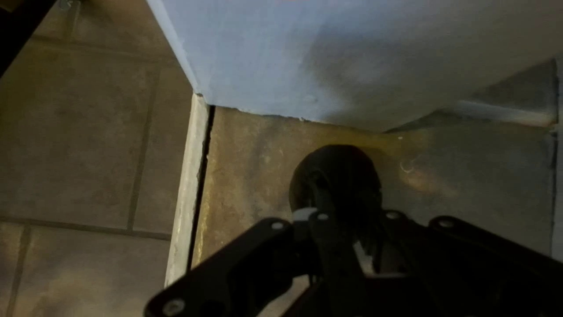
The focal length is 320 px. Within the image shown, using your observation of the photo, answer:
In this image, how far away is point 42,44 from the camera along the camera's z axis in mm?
551

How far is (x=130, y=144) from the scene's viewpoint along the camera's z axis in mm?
549

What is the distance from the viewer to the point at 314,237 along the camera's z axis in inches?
4.37

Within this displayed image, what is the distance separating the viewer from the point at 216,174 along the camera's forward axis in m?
0.213

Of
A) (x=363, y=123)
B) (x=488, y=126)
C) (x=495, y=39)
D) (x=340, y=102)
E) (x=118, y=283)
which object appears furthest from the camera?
(x=118, y=283)

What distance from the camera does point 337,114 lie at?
0.640ft

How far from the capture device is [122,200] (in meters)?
0.541

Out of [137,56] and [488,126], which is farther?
[137,56]

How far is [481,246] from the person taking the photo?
0.107m

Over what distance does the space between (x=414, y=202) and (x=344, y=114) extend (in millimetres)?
85

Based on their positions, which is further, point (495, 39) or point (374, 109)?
point (374, 109)

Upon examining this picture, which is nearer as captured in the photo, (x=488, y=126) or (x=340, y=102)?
(x=340, y=102)

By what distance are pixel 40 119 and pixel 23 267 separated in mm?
241

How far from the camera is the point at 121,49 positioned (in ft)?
1.843

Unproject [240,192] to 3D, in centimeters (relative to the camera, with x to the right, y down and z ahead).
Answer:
(-2.9, 2.1, 21.4)

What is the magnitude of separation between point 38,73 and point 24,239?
0.904 feet

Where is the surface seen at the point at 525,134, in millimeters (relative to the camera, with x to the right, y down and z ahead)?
(181, -20, 242)

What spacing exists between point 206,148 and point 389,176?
12.9cm

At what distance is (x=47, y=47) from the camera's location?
55.1 cm

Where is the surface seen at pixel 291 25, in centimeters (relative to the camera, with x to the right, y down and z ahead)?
(0.2, -4.1, 9.9)

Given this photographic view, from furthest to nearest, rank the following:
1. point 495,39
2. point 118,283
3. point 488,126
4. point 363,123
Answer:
1. point 118,283
2. point 488,126
3. point 363,123
4. point 495,39

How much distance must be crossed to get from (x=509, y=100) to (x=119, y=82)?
55.7 cm

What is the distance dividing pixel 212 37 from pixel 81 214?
53.9 cm
